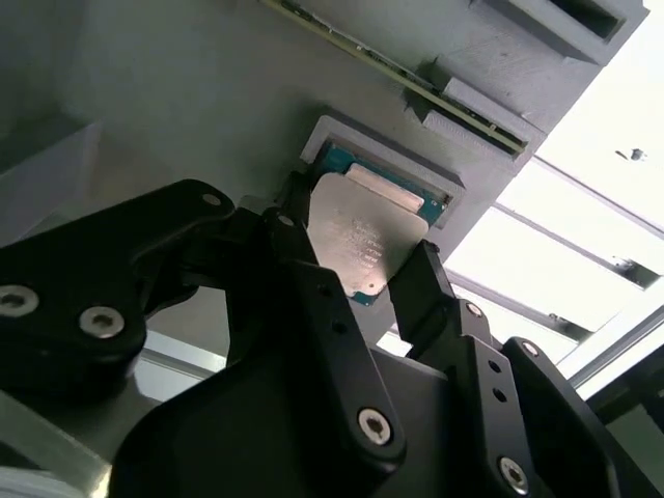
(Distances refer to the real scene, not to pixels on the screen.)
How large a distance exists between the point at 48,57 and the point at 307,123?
87mm

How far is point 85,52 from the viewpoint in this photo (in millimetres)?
131

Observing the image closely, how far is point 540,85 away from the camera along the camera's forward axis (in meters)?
0.134

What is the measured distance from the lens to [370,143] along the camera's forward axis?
0.136m

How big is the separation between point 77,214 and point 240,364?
0.425 ft

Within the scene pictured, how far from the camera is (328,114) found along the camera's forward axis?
14.1 centimetres

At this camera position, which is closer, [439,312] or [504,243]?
[439,312]

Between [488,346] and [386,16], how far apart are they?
0.100 m

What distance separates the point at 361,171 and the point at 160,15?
0.079 metres

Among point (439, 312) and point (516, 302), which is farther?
point (516, 302)

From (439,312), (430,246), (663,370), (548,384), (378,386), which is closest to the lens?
(378,386)

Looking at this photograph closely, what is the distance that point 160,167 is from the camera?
0.152m

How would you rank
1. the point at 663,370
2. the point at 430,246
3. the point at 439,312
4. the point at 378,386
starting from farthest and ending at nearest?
the point at 663,370 → the point at 430,246 → the point at 439,312 → the point at 378,386

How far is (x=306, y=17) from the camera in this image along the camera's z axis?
11.8 cm

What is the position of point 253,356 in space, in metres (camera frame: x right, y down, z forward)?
(-0.014, 0.020, 0.076)

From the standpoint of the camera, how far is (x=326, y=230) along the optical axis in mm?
142

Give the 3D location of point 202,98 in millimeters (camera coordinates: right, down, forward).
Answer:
(-43, -51, 139)

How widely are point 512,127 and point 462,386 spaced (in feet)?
0.253

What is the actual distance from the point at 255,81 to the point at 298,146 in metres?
0.026

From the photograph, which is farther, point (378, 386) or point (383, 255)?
point (383, 255)

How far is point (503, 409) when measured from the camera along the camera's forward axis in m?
0.080

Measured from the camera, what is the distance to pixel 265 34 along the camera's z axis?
0.420 ft

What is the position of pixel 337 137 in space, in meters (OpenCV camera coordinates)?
(0.002, -0.036, 0.134)
